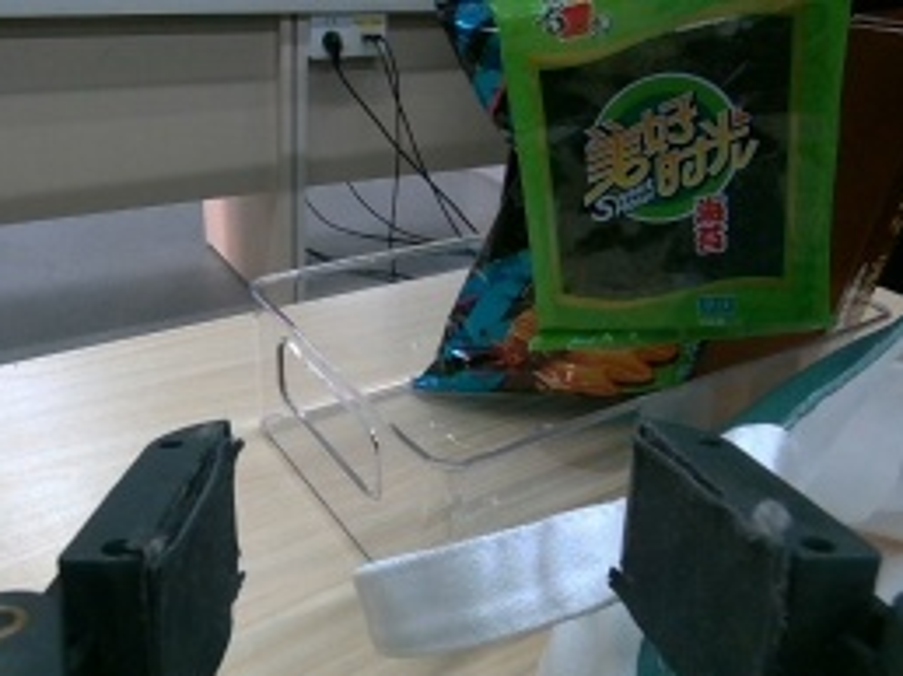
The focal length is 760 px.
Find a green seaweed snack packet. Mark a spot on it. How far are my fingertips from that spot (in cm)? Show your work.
Where the fingertips would meet: at (437, 471), depth ≈ 11.4 cm
Green seaweed snack packet: at (670, 92), depth ≈ 27.6 cm
Ahead = object depth - fingertip depth = 27.6 - 11.4 = 16.2 cm
Right of the fingertips ≈ 9.9 cm
Down from the fingertips ≈ -12.7 cm
Straight-line distance = √(ahead² + right² + down²) = √(16.2² + 9.9² + (-12.7)²) = 22.8 cm
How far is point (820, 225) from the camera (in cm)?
28.6
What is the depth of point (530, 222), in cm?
31.4
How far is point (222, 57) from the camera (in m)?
1.454
